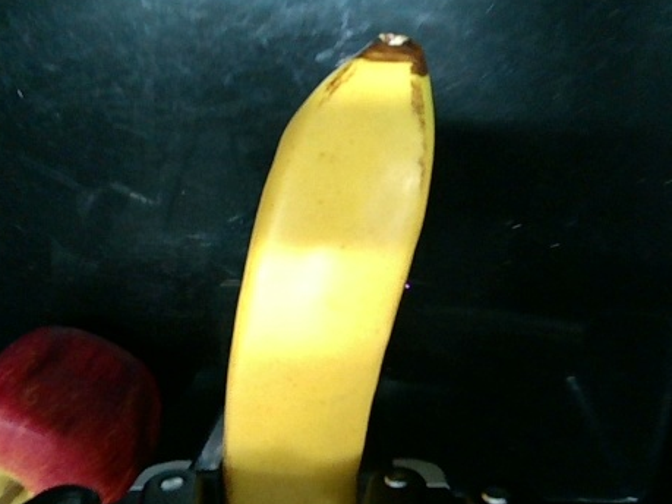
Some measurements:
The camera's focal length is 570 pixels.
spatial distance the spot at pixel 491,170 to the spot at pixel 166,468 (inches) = 5.1
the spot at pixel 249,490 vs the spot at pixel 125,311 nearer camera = spot at pixel 249,490
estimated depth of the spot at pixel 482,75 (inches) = 6.9
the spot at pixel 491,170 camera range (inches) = 7.3
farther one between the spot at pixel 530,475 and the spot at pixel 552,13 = spot at pixel 530,475
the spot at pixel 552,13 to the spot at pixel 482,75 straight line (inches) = 1.1
